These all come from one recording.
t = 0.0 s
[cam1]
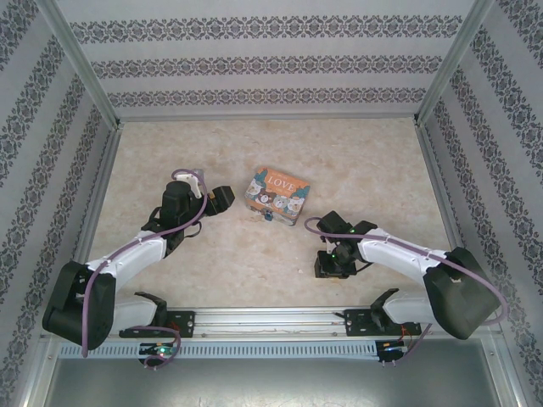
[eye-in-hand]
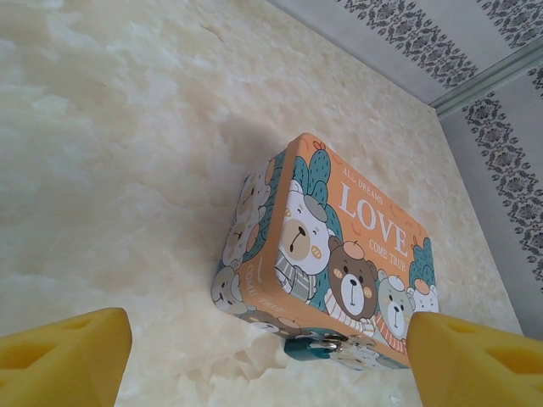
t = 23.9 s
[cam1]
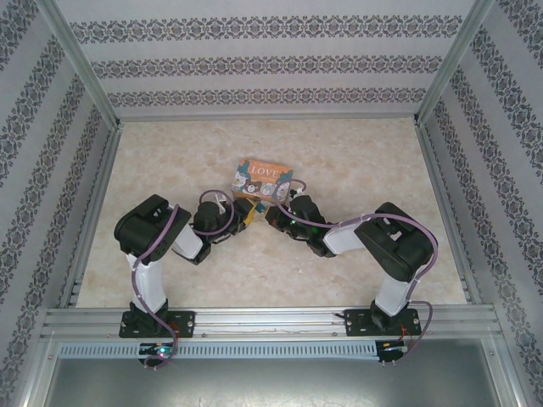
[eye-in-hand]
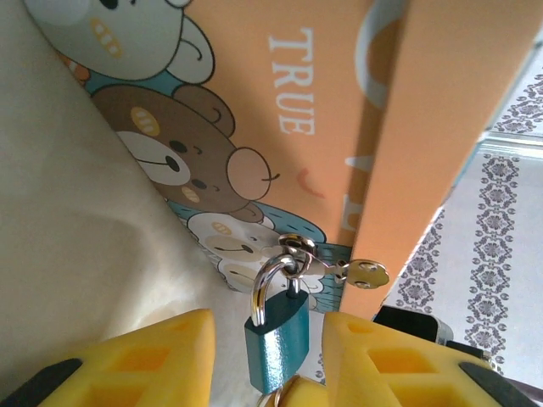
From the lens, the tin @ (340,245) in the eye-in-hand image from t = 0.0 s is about 8.8 inches away.
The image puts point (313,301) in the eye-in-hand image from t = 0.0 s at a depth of 7.4 inches.
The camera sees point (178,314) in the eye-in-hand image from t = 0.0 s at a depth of 8.3 inches.
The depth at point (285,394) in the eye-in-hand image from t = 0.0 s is 9.4 inches.
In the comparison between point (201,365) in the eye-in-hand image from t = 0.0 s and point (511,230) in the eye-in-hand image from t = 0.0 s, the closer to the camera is point (201,365) in the eye-in-hand image from t = 0.0 s.
